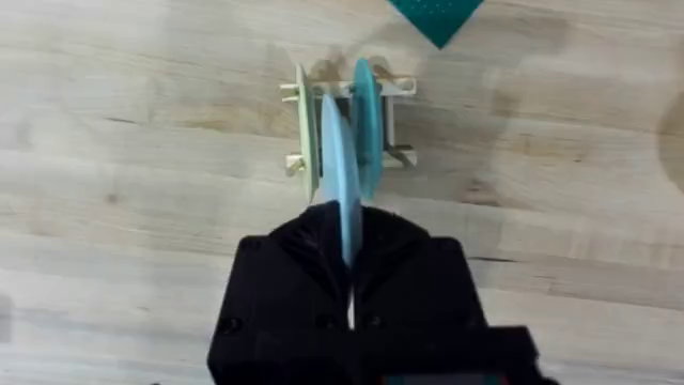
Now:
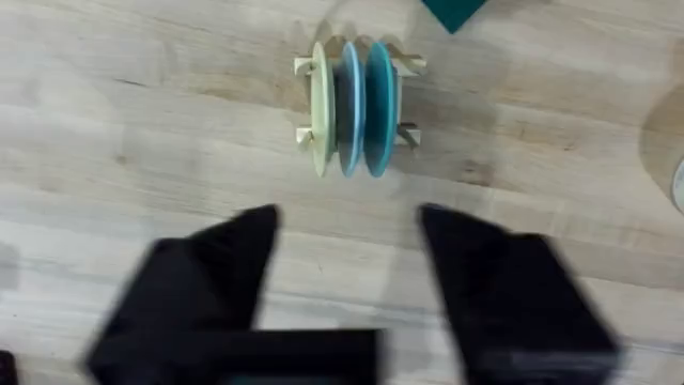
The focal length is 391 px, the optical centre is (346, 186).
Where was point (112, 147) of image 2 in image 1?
[103, 186]
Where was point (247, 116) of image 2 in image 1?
[237, 146]
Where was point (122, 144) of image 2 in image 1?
[113, 183]
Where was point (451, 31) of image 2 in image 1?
[439, 46]
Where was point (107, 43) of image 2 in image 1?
[97, 82]
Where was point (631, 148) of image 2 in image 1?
[649, 155]
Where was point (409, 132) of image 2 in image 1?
[404, 153]
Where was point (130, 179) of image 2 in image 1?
[122, 218]
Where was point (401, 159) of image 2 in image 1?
[399, 183]
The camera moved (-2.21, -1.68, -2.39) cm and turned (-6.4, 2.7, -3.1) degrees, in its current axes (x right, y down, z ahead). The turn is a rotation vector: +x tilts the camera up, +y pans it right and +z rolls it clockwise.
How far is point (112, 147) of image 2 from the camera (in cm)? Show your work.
Same point in image 1: (103, 186)
Lens distortion: small
Corrected for the turn = (103, 186) rotated by (6.4, -2.7, 3.1) degrees = (76, 127)
Parallax in x = 76 - 112 = -36 px
Pixels from centre = 76 - 346 = -270 px
Depth = (focal length · move right - pixels from centre · move ahead) / parallax = (391 · (-2.21) - (-270) · (-2.39)) / (-36) = (-864.11 - 645.3) / (-36) = -1509.41 / (-36) = 41.9 cm
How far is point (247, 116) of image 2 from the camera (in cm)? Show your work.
Same point in image 1: (237, 146)
Lens distortion: small
Corrected for the turn = (237, 146) rotated by (6.4, -2.7, 3.1) degrees = (218, 94)
Parallax in x = 218 - 247 = -29 px
Pixels from centre = 218 - 346 = -128 px
Depth = (focal length · move right - pixels from centre · move ahead) / parallax = (391 · (-2.21) - (-128) · (-2.39)) / (-29) = (-864.11 - 305.92) / (-29) = -1170.03 / (-29) = 40.3 cm
